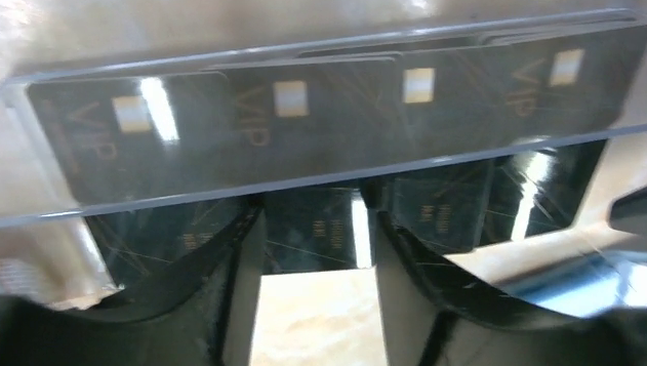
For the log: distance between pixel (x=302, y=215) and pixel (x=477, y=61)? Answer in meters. Roughly 0.076 meters
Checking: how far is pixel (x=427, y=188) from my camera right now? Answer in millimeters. Roughly 163 millimeters
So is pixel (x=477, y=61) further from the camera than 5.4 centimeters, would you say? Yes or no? Yes
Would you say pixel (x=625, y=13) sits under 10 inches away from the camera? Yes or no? Yes
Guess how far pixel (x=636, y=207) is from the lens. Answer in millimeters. Roughly 160 millimeters
